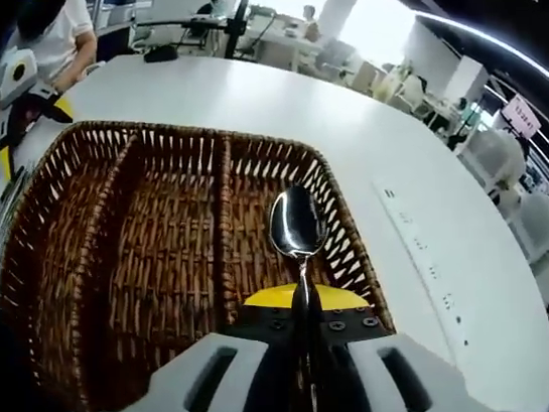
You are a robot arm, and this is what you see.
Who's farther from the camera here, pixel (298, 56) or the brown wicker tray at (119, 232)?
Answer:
pixel (298, 56)
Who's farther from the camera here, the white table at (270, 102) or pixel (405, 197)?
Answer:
the white table at (270, 102)
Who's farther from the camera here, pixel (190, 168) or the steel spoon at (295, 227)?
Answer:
pixel (190, 168)
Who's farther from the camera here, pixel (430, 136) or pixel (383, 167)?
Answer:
pixel (430, 136)
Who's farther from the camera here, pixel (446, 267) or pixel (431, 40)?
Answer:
pixel (431, 40)
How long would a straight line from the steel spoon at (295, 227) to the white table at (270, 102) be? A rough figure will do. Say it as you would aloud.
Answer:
twenty-nine centimetres
